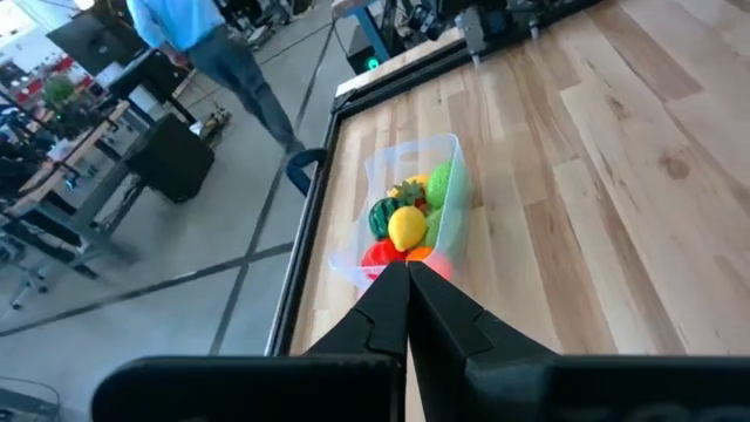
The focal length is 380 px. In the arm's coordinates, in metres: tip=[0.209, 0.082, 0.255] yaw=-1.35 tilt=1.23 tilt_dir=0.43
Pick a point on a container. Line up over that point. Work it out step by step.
Container: at (456, 223)
Going straight down, the gripper lands: below the picture
Offset right in the picture ≈ -0.040 m
Offset up in the picture ≈ 0.239 m
Picture right, in the arm's axes = (cos(yaw), sin(yaw)) = (cos(-1.35), sin(-1.35)) = (0.219, -0.976)
Picture up, in the arm's axes = (-sin(yaw), cos(yaw)) = (0.976, 0.219)
Move = offset right × picture right + offset up × picture up = -0.040 × (0.219, -0.976) + 0.239 × (0.976, 0.219) = (0.225, 0.091) m
New position = tip + move = (0.209, 0.082) + (0.225, 0.091) = (0.434, 0.173) m
Length of the move = √(0.225² + 0.091²) = 0.243 m
Lined up to begin with (within 0.02 m)? 0.243 ≥ 0.02, so no
